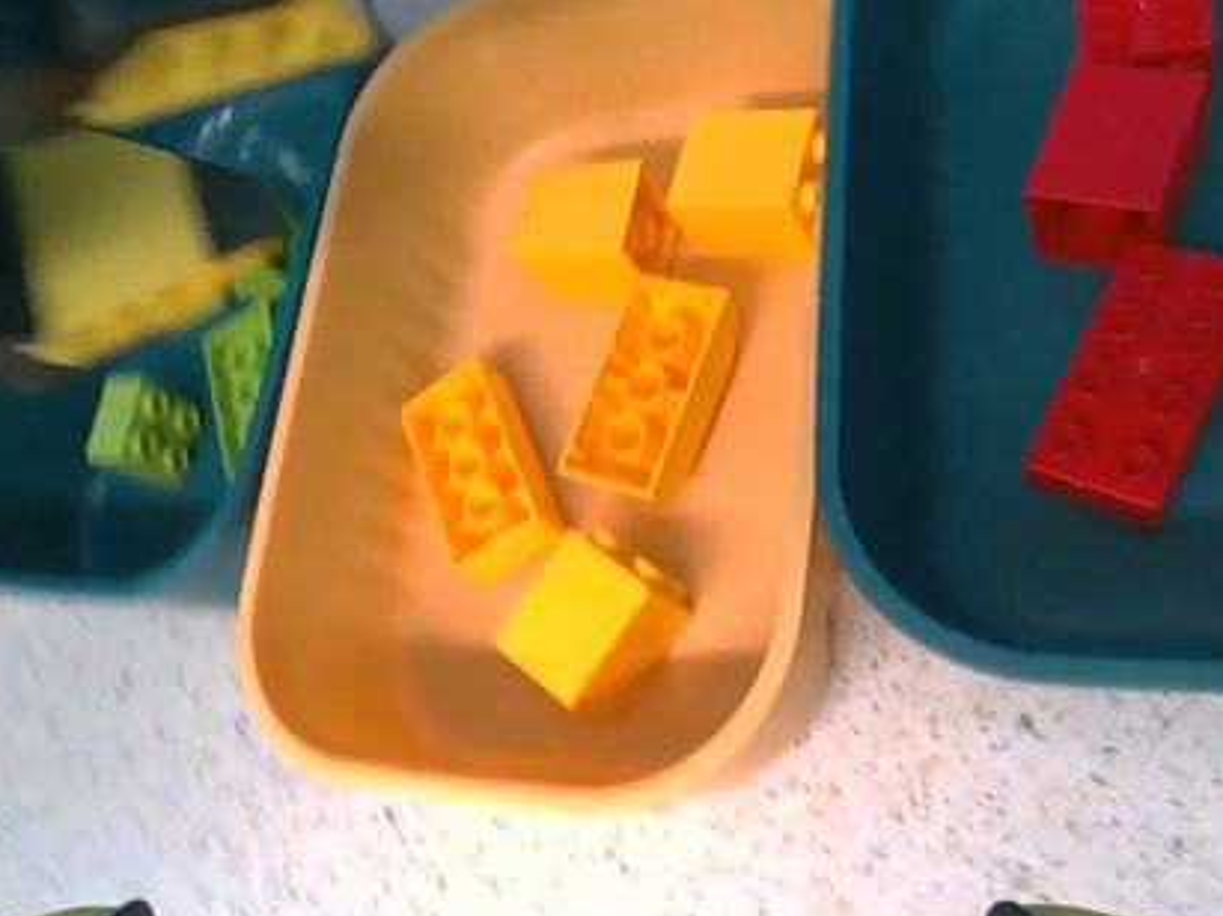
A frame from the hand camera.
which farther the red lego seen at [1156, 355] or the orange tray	The orange tray
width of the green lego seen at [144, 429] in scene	37 mm
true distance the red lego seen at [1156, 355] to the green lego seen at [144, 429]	335 mm
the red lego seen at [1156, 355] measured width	32 mm
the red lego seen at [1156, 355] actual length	66 mm
